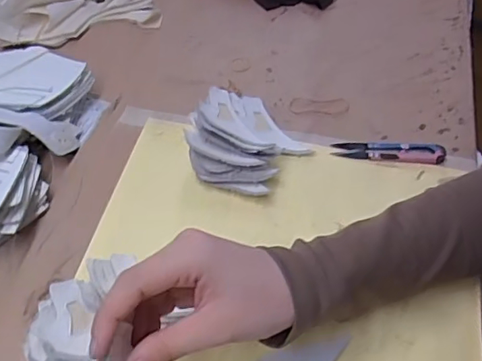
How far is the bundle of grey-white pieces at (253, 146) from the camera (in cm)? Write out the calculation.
Edges: (191, 114), (270, 191)
True size ≈ 10.3 cm
Size in pixels = √((270 − 191)² + (191 − 114)²) = 110 px
Focal length ≈ 530 px
Distance from the camera = focal length × true size / size in pixels = 530 × 10.3 / 110 = 49.6 cm
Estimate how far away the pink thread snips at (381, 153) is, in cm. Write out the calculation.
Edges: (332, 148), (446, 155)
True size ≈ 10.8 cm
Size in pixels = √((446 − 332)² + (155 − 148)²) = 114 px
Distance from the camera = focal length × true size / size in pixels = 530 × 10.8 / 114 = 50.2 cm
